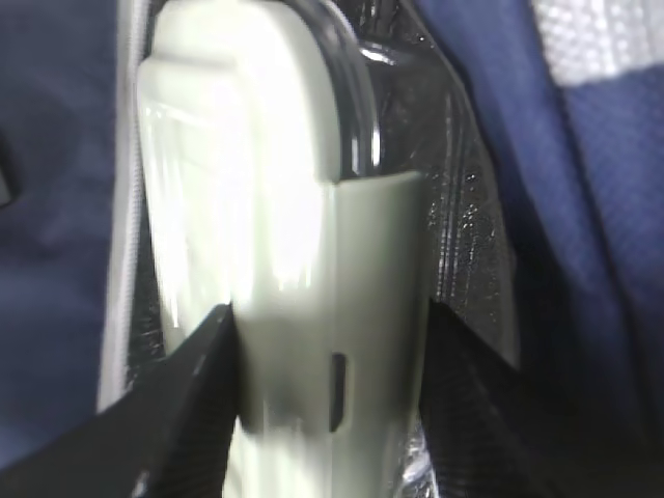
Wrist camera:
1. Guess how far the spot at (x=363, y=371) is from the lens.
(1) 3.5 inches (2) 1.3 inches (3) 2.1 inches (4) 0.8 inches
(1) 3.5 inches
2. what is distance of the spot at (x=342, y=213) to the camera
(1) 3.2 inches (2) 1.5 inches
(1) 3.2 inches
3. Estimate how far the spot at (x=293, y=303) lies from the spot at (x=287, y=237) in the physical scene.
0.5 inches.
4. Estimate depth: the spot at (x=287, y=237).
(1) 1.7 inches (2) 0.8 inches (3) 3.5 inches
(3) 3.5 inches
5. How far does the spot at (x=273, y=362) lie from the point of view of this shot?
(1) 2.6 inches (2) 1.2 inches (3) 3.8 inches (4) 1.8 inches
(3) 3.8 inches
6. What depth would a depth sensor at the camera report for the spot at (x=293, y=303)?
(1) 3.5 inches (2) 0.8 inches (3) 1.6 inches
(1) 3.5 inches
